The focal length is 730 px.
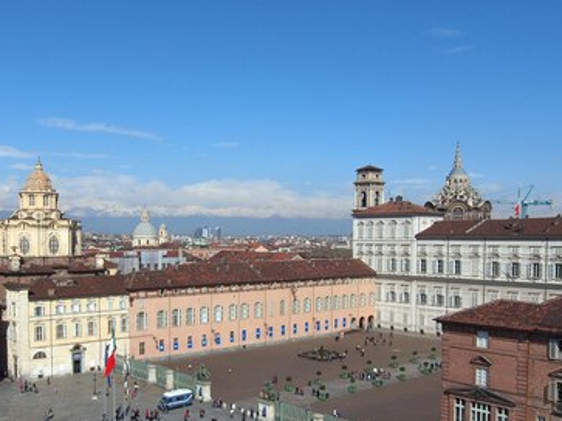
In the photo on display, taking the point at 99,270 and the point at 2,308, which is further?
the point at 99,270

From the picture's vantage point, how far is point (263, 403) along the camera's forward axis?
45.1 metres

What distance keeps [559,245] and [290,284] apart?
26643 mm

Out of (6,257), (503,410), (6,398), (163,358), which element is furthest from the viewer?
(6,257)

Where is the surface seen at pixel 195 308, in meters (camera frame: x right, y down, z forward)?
(-8.06, 9.26, 68.62)

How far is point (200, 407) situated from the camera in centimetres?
4855

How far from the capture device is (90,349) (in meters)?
59.9

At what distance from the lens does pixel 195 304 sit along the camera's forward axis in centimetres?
6866

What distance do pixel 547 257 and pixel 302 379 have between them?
29670mm

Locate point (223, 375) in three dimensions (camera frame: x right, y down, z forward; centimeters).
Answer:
(-469, 1339, 5950)

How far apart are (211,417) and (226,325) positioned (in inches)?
992

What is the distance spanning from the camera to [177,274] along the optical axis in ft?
225

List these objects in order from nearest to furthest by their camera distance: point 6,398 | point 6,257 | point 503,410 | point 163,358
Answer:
point 503,410 < point 6,398 < point 163,358 < point 6,257

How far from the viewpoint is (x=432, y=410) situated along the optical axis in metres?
48.7

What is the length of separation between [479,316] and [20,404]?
3167 cm

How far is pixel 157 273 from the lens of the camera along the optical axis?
67.7m

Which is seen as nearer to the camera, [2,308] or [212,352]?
[2,308]

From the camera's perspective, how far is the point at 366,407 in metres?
49.7

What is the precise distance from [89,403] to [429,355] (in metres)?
33.5

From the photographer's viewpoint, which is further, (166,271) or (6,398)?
(166,271)

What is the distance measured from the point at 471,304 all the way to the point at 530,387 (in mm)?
48656

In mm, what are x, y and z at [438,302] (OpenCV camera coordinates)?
(17188, 10038, 80991)

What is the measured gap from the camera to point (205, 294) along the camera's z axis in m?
69.4
